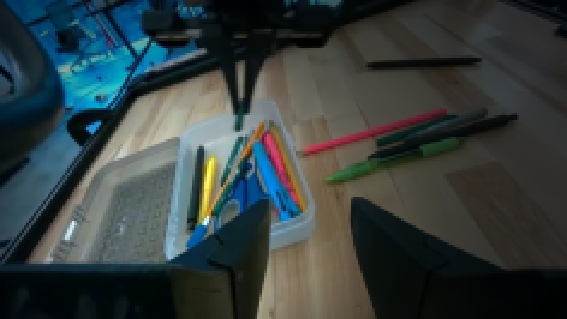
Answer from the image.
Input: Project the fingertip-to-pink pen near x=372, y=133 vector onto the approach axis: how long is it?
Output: around 220 mm
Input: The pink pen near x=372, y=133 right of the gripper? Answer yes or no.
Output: yes
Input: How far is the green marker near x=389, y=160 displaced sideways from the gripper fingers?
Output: 93 mm to the right
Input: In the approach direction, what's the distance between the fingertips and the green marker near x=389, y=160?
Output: around 174 mm
